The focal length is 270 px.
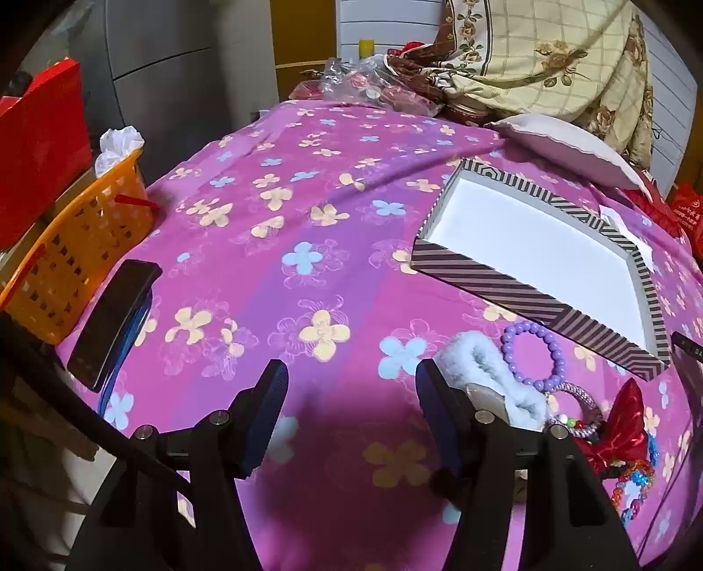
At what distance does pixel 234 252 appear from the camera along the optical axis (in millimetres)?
261

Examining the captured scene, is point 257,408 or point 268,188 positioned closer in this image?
point 257,408

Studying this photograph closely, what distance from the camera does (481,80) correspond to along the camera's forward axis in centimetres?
62.1

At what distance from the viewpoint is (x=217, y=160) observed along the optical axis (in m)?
0.432

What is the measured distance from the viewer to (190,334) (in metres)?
0.205

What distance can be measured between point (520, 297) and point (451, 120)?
80.3 cm

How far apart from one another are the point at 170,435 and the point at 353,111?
758 millimetres

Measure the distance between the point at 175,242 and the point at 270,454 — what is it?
10.57 inches

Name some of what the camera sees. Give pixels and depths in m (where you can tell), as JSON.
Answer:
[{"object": "dark phone", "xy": [112, 323]}, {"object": "orange basket", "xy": [66, 263]}, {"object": "flowered bed", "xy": [273, 245], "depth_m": 0.266}, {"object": "white fluffy hair tie", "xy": [491, 374]}, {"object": "empty striped box", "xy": [540, 250], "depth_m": 0.266}, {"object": "red bow", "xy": [626, 421]}]

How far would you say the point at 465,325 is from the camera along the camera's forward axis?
210 millimetres

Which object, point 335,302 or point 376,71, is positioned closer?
point 335,302

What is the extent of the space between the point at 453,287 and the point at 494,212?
0.515ft

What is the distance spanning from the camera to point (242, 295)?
230mm

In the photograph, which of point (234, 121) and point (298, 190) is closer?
point (298, 190)

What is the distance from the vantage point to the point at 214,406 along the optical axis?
0.168m

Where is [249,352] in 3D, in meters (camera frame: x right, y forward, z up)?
(-0.080, 0.196, -0.045)

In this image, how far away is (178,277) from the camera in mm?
243

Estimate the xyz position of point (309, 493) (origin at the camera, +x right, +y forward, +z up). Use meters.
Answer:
(-0.027, 0.134, -0.124)
